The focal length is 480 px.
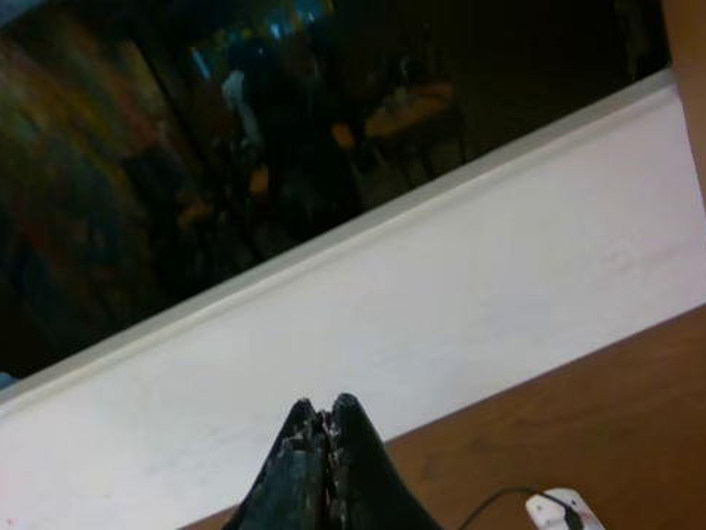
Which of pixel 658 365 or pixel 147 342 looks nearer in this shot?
pixel 147 342

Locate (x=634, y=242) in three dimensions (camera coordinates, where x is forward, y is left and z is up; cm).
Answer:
(75.7, -42.3, 3.5)

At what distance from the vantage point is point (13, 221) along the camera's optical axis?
0.682 metres

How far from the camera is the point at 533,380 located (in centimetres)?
82.3

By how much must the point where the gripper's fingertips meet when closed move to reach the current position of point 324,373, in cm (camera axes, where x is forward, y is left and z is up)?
(66.1, 3.8, -13.6)

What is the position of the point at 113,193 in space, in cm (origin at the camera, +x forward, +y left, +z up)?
(69.5, 36.4, 10.9)

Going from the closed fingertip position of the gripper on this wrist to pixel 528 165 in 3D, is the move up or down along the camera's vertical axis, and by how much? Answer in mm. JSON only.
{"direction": "up", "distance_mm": 173}

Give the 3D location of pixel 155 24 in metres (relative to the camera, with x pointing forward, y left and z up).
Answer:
(0.632, 0.273, 0.333)

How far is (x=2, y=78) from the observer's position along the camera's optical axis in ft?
2.027

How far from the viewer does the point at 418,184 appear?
763 millimetres

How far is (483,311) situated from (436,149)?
261mm

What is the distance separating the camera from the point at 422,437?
81.5cm

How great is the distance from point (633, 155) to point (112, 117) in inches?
29.36

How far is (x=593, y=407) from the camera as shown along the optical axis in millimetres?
738

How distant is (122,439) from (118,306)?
0.215 meters

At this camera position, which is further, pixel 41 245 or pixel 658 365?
pixel 658 365

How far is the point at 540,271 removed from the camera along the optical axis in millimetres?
751

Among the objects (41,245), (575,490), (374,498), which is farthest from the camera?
(41,245)

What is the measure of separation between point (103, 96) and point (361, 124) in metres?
0.376

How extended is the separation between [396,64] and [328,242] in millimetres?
278

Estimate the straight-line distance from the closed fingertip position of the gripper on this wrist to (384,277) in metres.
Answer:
0.620

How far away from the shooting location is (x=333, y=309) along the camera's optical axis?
2.355 feet

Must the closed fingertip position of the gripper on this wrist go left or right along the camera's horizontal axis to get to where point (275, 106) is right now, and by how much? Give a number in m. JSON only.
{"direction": "left", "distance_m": 0.106}

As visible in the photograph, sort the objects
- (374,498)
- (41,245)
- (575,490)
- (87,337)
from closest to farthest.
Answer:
(374,498), (575,490), (41,245), (87,337)

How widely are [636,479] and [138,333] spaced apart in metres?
0.704

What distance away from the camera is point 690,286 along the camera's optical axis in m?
0.801

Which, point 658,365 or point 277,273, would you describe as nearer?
point 277,273
